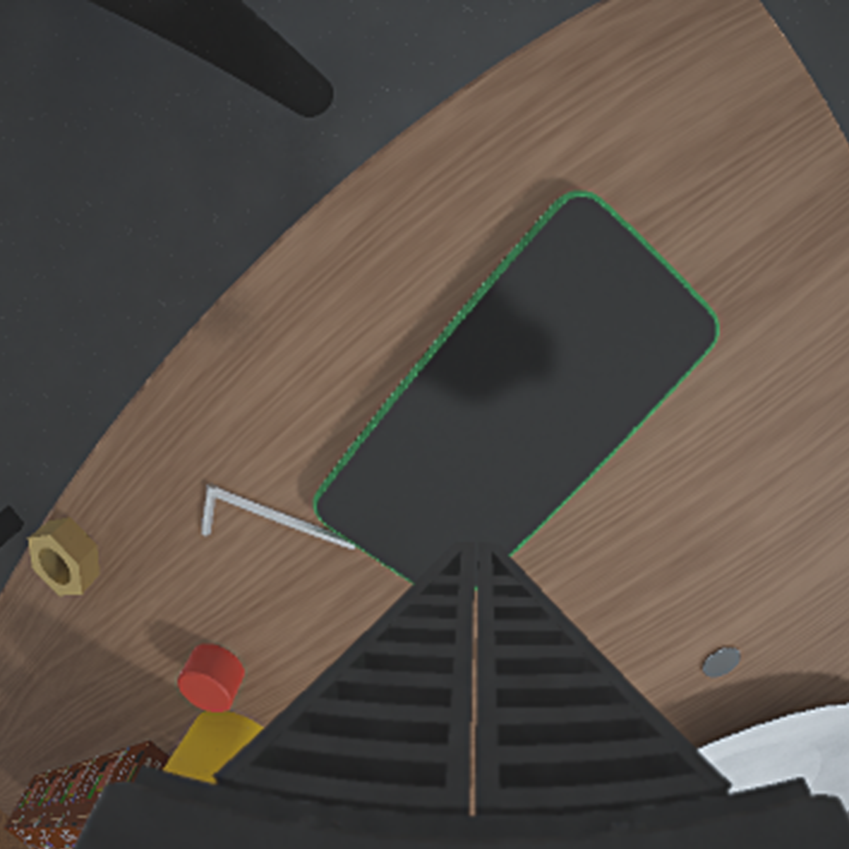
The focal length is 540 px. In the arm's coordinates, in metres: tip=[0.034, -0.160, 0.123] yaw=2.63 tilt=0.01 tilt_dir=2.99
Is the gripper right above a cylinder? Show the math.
Cylinder: pixel (212, 677)
Spot straight below the gripper: (475, 449)
Offset right in the image: about -0.117 m
Offset up in the image: about -0.109 m
Image right, in the arm's axes = (cos(yaw), sin(yaw)) = (cos(2.63), sin(2.63)) = (-0.872, 0.490)
Image up, in the arm's axes = (-sin(yaw), cos(yaw)) = (-0.490, -0.872)
Move = offset right * image right + offset up * image up = -0.117 * (-0.872, 0.490) + (-0.109) * (-0.490, -0.872) = (0.155, 0.038) m
New position = tip + move = (0.034, -0.160) + (0.155, 0.038) = (0.189, -0.122) m
Distance to move = sqrt(0.155^2 + 0.038^2) = 0.160 m
Lined up (within 0.02 m)? 0.160 >= 0.02, so no
